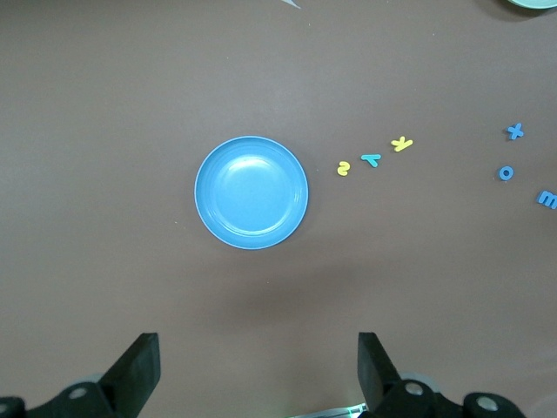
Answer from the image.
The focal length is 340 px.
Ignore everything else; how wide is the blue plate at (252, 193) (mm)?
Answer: 196
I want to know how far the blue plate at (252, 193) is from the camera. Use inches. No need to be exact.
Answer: 24
